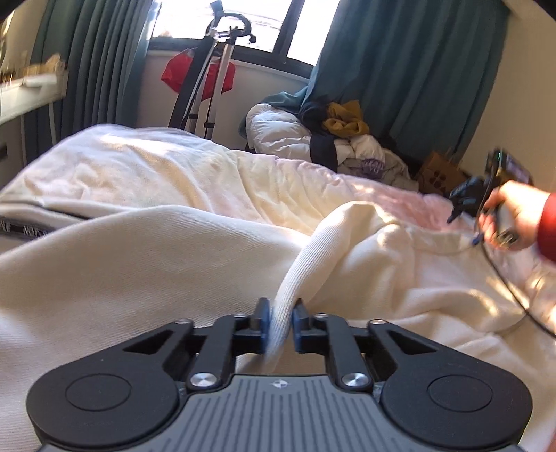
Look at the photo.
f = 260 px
**For this image, determine the depth of the folded metal stand. In m, please. Answer 'N/A' if you can't see it.**
The camera is 1.0 m from the folded metal stand.

**Which of these two is further from the camera: the spot at pixel 130,176, the spot at pixel 237,72?**
I'd go with the spot at pixel 237,72.

